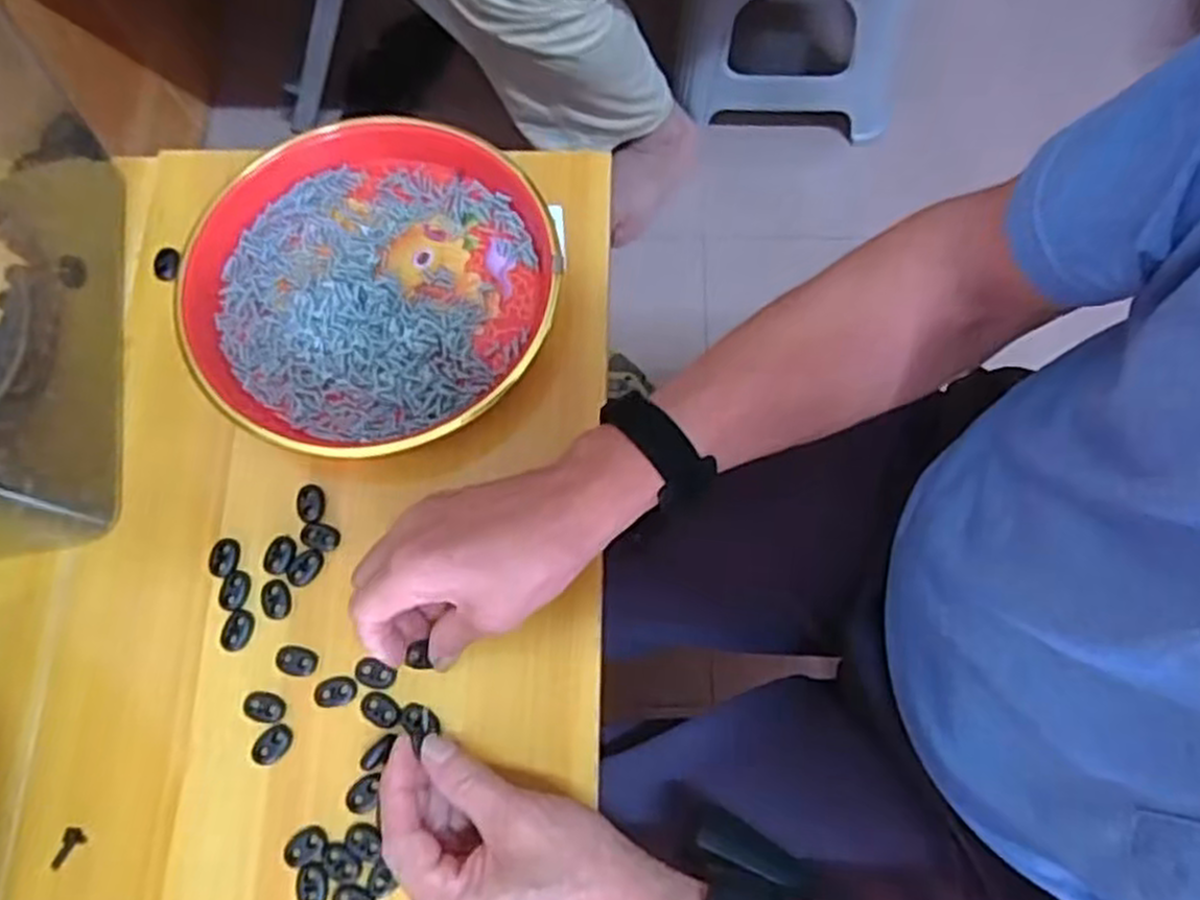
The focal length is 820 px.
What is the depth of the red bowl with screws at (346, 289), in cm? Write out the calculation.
Edge pixels: (177, 281), (560, 281)
Physical size ≈ 23.6 cm
Size in the image = 560 − 177 = 383 px
Distance from the camera = focal length × physical size ÷ size in the image = 820 × 23.6 ÷ 383 = 50.5 cm
